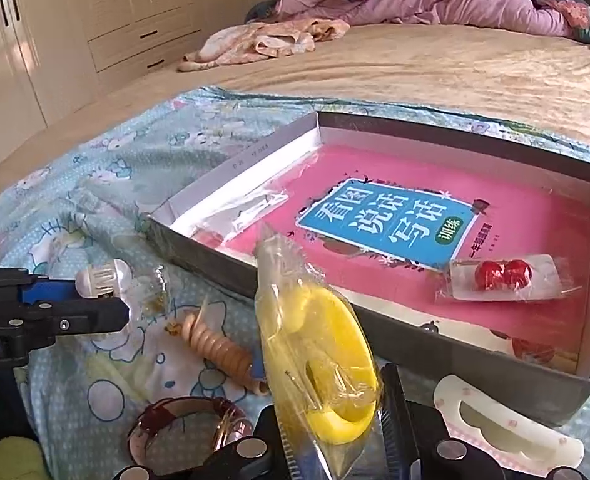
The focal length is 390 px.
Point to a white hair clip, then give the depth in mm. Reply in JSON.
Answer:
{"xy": [504, 427], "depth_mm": 129}

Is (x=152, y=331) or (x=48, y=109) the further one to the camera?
(x=48, y=109)

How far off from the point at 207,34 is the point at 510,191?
2.601 meters

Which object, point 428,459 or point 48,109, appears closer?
point 428,459

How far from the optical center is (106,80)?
1.943m

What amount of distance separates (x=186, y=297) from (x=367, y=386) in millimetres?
200

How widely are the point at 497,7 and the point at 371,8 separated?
0.481m

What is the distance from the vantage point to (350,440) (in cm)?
8.1

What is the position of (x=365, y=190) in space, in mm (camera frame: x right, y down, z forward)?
(59, -43, 322)

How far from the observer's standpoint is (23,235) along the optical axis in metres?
0.411

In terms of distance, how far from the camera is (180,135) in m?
0.532

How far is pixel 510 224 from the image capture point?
25.3 cm

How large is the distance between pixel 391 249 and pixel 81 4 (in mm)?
2302

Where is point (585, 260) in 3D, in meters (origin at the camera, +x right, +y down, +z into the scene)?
(0.198, 0.010, 0.210)

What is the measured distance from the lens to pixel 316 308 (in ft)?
0.318

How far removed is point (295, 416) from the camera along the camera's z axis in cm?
8.1

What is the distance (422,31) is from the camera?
1.087 metres

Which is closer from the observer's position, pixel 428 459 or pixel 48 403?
pixel 428 459
